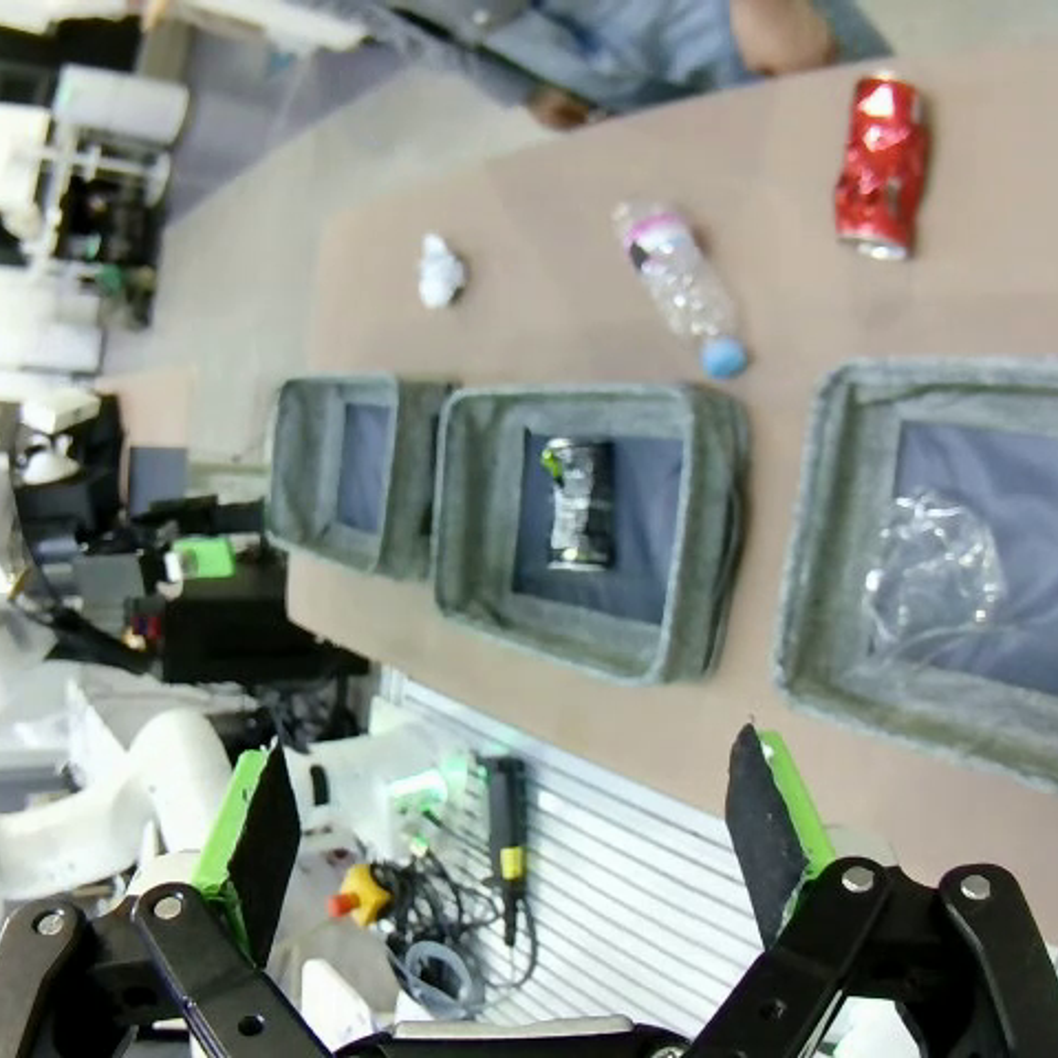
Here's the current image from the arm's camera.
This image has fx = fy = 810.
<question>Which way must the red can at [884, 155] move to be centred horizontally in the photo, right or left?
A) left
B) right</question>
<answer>A</answer>
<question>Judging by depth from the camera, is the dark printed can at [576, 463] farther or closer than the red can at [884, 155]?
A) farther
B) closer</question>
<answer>A</answer>
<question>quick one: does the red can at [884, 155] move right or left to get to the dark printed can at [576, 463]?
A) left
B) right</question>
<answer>A</answer>
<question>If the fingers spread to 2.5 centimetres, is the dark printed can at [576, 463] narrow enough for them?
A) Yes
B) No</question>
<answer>B</answer>
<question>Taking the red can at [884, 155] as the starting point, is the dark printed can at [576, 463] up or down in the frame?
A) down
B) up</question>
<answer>A</answer>
